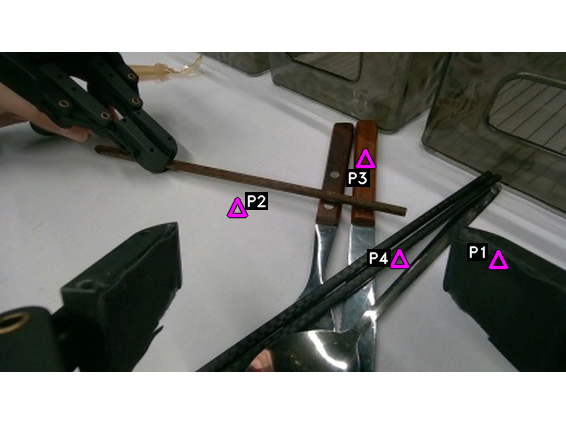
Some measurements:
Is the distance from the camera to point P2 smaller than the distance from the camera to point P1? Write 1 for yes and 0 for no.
0
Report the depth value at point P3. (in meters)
around 0.192 meters
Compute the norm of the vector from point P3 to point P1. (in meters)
around 0.133 meters
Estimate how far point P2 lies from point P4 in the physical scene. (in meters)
around 0.102 meters
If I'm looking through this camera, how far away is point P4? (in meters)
around 0.152 meters
